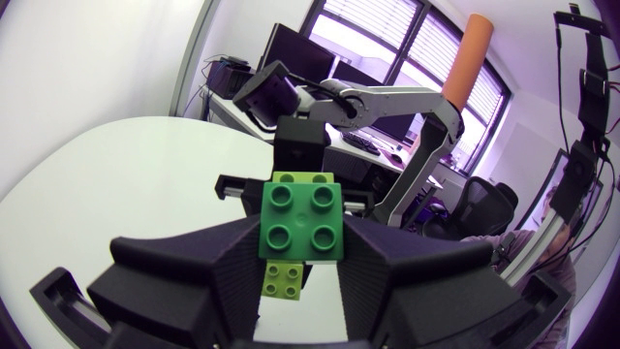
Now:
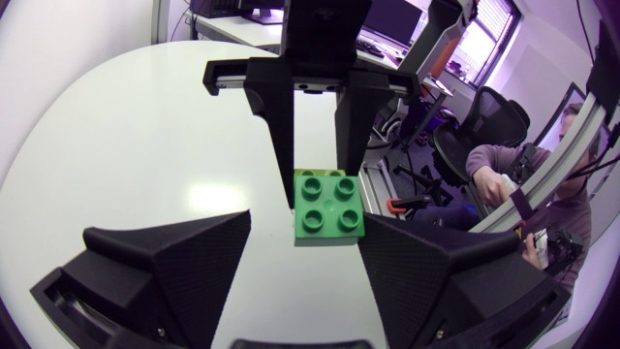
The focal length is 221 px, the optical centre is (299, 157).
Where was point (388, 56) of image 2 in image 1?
[384, 153]
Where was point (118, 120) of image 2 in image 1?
[136, 191]
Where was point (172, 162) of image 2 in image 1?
hidden
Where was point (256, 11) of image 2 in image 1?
hidden
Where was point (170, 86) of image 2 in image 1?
[187, 170]
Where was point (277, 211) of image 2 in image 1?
[283, 305]
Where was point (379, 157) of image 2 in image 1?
hidden
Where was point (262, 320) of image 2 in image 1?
out of view
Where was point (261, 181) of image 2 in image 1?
hidden
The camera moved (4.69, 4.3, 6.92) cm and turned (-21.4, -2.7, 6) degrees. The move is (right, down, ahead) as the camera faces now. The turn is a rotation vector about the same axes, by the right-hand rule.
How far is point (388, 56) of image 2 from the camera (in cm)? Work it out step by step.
Same point in image 1: (384, 153)
Lens distortion: too large to triangulate
Depth by eye ≈ 141.9 cm
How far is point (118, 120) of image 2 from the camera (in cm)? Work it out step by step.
Same point in image 1: (136, 191)
Lens distortion: too large to triangulate
Depth by eye ≈ 37.1 cm
